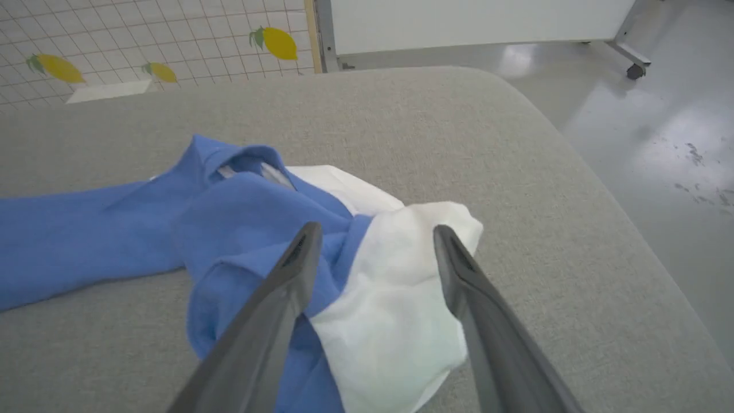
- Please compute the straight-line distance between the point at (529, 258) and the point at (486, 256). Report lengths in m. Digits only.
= 0.034
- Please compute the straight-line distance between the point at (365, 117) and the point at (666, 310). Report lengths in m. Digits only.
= 0.296
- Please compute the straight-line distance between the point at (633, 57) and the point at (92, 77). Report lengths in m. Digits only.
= 1.777
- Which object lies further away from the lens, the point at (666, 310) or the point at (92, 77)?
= point at (92, 77)
